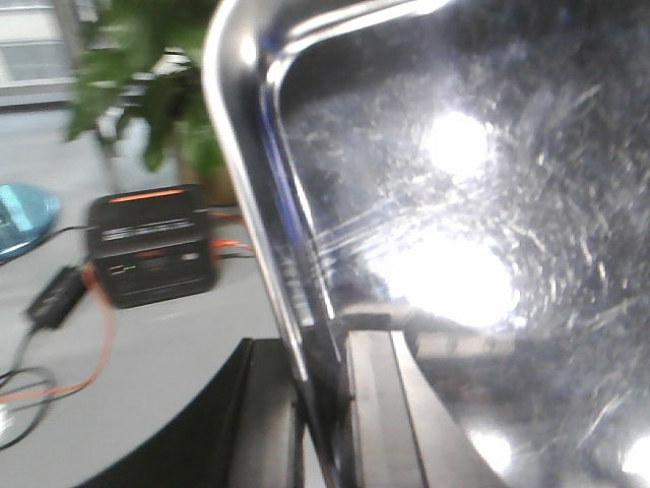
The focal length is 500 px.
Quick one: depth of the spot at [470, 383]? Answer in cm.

12.9 cm

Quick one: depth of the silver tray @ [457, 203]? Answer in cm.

13.5 cm

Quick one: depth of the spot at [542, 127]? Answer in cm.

14.0 cm

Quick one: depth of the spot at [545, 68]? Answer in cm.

14.2 cm

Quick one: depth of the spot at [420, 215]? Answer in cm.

13.3 cm

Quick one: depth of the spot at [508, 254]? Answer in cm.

13.4 cm

